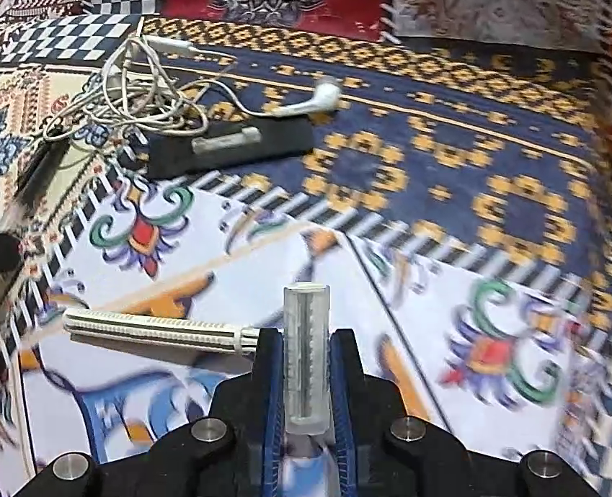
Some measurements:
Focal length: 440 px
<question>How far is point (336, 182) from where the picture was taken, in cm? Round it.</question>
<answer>18 centimetres</answer>
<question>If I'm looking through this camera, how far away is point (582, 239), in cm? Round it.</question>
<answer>15 centimetres</answer>
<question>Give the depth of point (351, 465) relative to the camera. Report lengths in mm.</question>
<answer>70 millimetres</answer>
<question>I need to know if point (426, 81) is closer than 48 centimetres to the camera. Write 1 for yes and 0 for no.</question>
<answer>1</answer>
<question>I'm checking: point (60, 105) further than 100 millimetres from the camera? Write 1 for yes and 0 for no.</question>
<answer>1</answer>
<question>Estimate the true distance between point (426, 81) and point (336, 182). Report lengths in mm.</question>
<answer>76 millimetres</answer>
